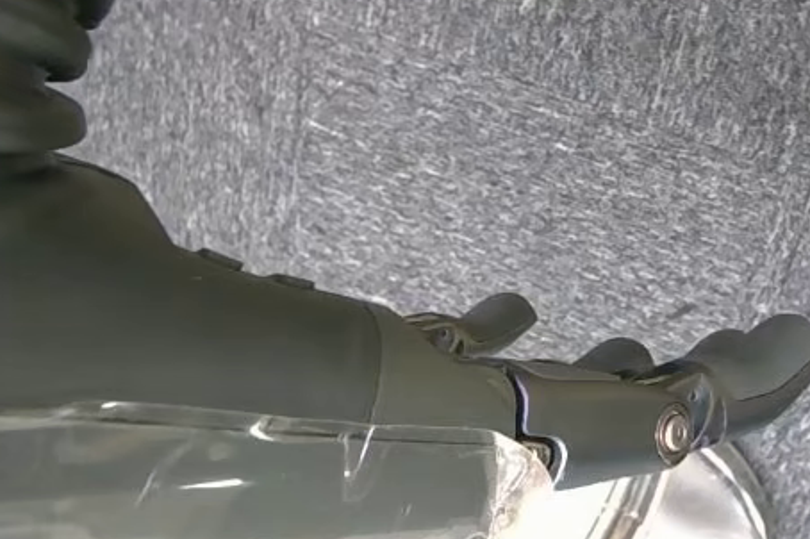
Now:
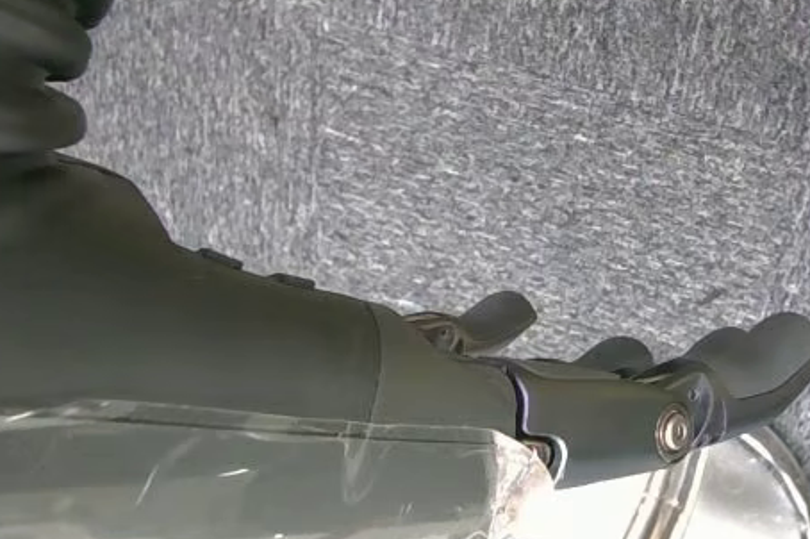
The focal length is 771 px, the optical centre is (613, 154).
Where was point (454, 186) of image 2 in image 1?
[433, 186]
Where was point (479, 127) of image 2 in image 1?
[461, 130]
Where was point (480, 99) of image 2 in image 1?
[464, 101]
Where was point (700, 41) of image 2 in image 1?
[683, 58]
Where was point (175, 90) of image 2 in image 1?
[163, 74]
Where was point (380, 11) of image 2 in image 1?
[370, 9]
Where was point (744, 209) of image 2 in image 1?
[718, 227]
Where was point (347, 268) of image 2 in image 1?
[323, 262]
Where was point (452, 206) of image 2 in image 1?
[430, 206]
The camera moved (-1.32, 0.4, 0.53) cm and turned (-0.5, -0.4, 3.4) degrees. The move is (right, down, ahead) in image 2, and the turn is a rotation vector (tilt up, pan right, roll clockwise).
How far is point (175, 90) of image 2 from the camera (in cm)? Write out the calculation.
Match in image 1: (163, 74)
Lens distortion: small
Corrected for the turn = (163, 74) rotated by (0.5, 0.4, -3.4) degrees = (166, 94)
Shift in x = 166 − 175 = -9 px, too small to triangulate
Depth ≈ 80.8 cm
